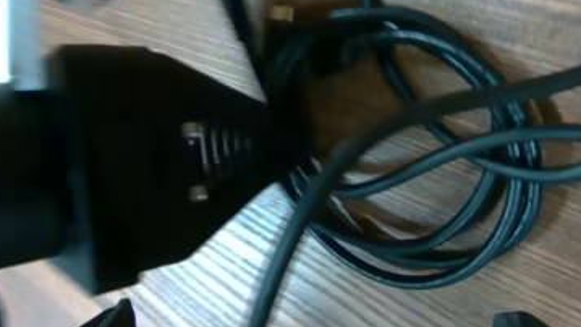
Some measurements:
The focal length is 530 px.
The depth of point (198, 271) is 0.286 metres.
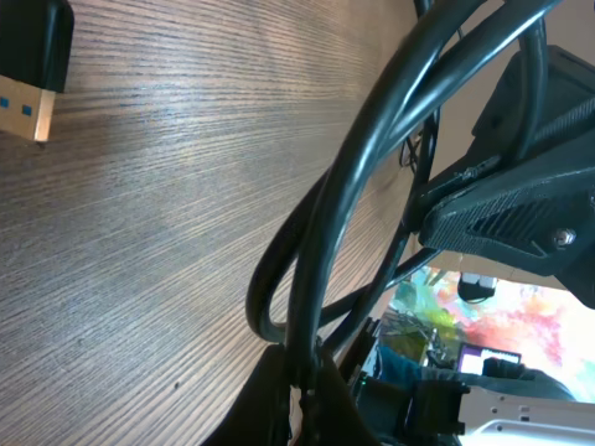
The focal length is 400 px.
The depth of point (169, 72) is 0.175 metres.
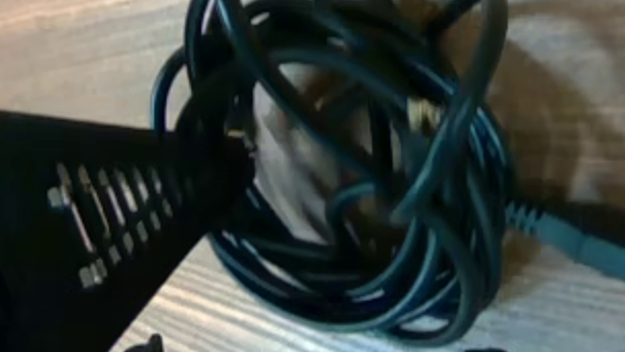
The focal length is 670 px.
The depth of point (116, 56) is 0.331 metres.
